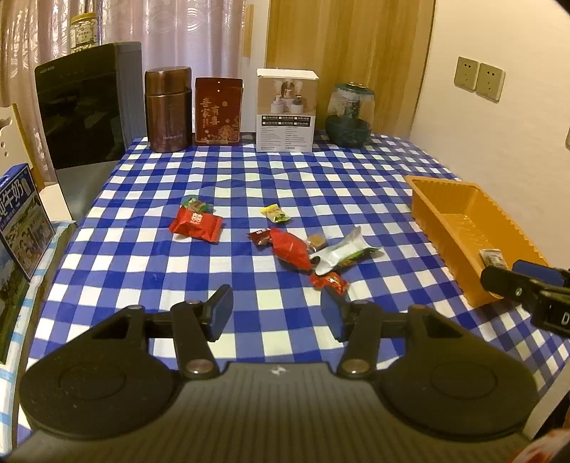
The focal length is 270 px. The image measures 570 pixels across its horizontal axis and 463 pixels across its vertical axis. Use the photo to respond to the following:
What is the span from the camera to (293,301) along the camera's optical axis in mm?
291

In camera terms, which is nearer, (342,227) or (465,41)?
(342,227)

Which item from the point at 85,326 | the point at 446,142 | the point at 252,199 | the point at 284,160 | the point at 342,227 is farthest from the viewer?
the point at 446,142

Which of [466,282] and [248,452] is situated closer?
[248,452]

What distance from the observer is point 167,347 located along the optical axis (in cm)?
22.6

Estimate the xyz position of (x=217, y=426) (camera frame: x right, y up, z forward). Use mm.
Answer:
(-12, -40, 40)

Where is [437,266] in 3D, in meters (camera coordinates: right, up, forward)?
(0.242, -0.063, 0.346)

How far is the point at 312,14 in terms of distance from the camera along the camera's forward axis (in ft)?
1.70

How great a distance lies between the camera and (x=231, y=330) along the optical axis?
0.836 ft

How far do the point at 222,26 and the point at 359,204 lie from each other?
1.30m

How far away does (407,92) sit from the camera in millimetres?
699

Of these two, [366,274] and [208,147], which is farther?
[208,147]

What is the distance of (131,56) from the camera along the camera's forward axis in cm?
65.5

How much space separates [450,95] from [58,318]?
3.185 ft

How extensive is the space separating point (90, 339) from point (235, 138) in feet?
1.96

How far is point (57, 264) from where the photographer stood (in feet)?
2.05

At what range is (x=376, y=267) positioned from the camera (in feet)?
1.12

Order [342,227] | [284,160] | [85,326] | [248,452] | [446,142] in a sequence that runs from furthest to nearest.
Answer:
1. [446,142]
2. [284,160]
3. [342,227]
4. [85,326]
5. [248,452]

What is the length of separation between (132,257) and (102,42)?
148.1cm

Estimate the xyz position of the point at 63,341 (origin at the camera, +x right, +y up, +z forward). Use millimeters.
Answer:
(-235, -128, 199)

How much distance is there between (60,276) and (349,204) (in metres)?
0.47

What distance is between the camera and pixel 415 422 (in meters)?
0.04

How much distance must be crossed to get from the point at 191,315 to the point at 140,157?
1.838 ft
